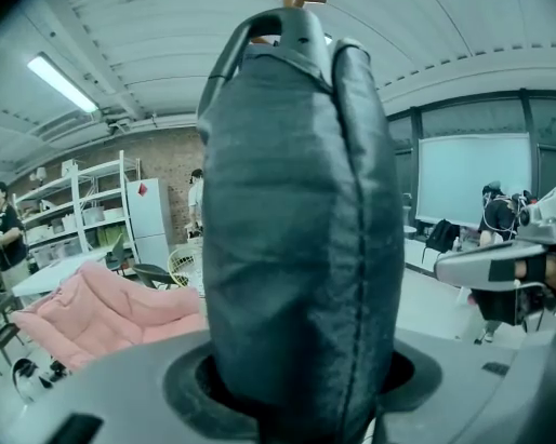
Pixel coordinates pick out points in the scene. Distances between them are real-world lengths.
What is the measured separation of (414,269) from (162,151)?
14.542 ft

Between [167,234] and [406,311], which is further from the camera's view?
[167,234]

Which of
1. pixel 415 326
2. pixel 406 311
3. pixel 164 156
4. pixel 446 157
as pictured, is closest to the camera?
pixel 415 326

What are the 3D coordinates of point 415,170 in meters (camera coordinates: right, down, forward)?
(2.018, -0.851, 1.903)

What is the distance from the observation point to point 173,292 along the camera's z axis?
802mm

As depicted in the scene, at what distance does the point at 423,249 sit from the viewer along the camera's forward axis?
5.623 feet

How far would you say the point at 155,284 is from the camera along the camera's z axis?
1.005 m

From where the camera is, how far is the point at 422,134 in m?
1.811

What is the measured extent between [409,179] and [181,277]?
10.269ft

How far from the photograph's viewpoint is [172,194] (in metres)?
2.654

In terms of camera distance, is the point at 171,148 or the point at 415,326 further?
the point at 171,148

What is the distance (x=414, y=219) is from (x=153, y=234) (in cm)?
389.6

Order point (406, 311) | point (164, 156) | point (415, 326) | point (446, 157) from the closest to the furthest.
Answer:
point (415, 326) → point (406, 311) → point (446, 157) → point (164, 156)

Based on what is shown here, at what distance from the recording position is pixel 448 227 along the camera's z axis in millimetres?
1377

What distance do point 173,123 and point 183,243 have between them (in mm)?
2021

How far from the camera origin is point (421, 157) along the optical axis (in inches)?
73.04

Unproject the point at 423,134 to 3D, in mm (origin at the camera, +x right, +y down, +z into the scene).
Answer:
(2181, -1466, 1820)

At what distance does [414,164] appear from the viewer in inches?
74.69

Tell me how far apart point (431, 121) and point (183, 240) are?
15.070ft

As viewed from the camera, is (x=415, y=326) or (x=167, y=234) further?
(x=167, y=234)

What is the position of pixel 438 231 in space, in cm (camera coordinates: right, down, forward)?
(204.2, 6.6, 149.9)

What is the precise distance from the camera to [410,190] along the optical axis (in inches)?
81.55

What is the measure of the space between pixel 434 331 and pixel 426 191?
1973 millimetres
